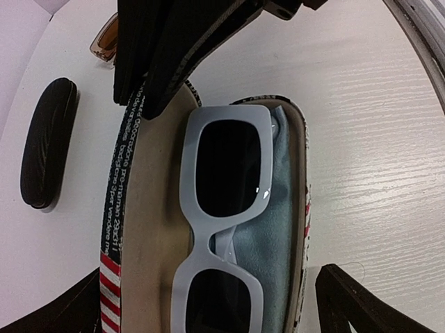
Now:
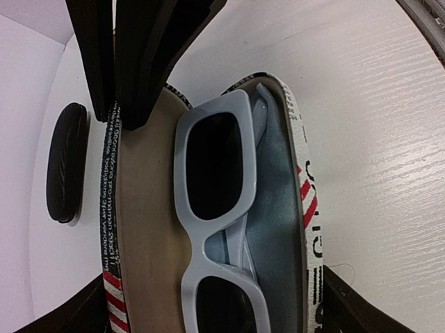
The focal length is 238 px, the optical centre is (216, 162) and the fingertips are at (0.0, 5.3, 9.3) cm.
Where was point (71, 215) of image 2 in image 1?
[48, 200]
